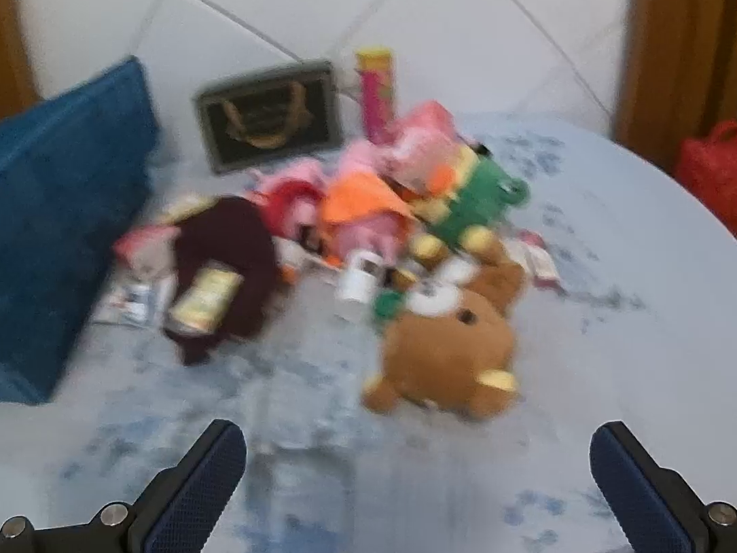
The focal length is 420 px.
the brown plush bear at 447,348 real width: 115 millimeters
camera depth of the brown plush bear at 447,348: 338 millimeters
